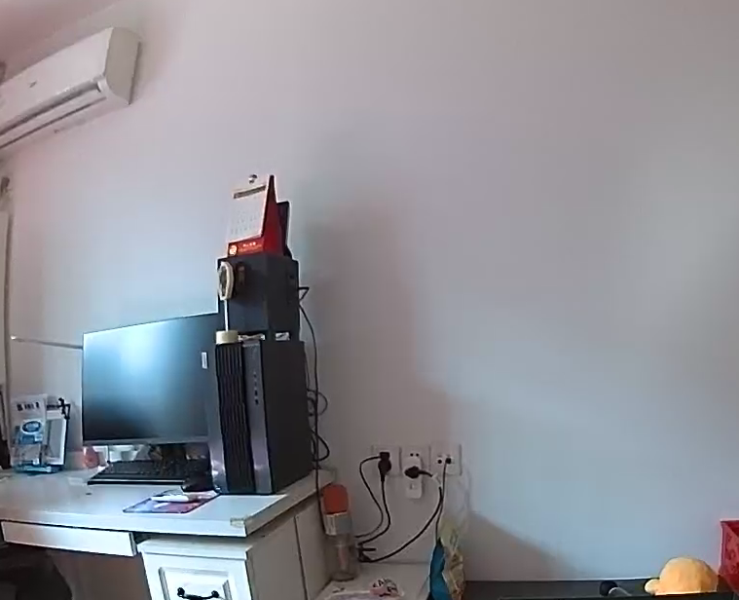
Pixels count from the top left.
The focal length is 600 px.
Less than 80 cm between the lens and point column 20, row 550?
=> No
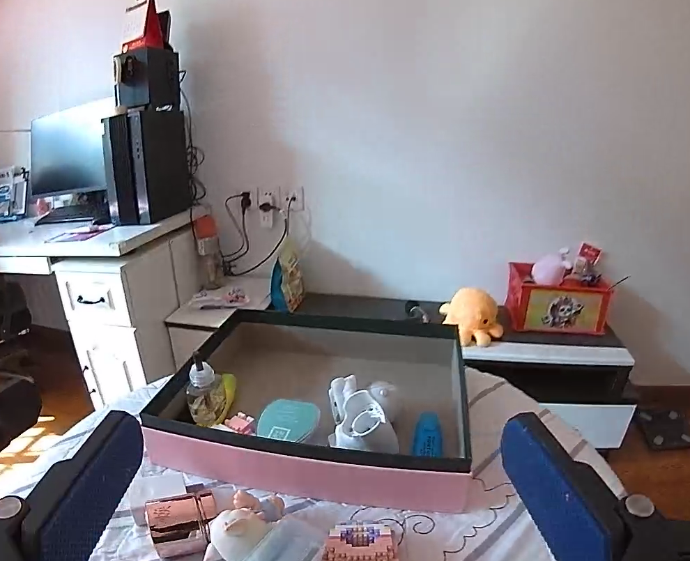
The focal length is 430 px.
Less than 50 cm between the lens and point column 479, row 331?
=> No
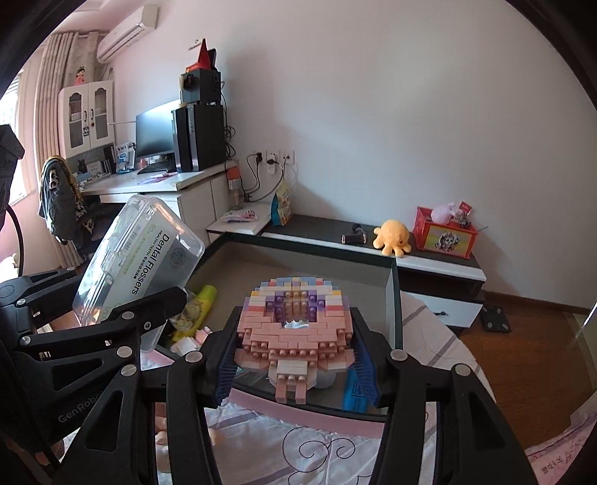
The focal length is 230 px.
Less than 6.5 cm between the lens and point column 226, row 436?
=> No
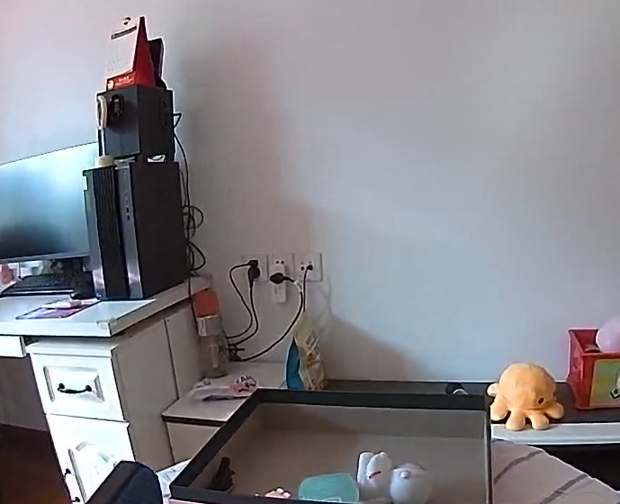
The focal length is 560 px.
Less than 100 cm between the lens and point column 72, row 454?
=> No
